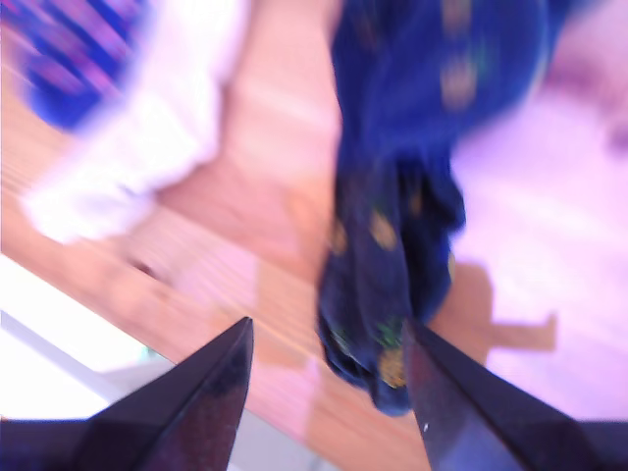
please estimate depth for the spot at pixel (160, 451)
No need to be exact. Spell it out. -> Seven centimetres.
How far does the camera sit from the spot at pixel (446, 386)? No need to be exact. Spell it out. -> Ten centimetres.
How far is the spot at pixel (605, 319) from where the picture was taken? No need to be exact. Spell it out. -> Twenty-two centimetres.
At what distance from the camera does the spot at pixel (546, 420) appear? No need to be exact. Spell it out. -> Eight centimetres.
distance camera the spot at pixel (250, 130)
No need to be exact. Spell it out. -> Twenty-seven centimetres.
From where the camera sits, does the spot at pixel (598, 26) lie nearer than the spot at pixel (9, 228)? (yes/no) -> Yes.
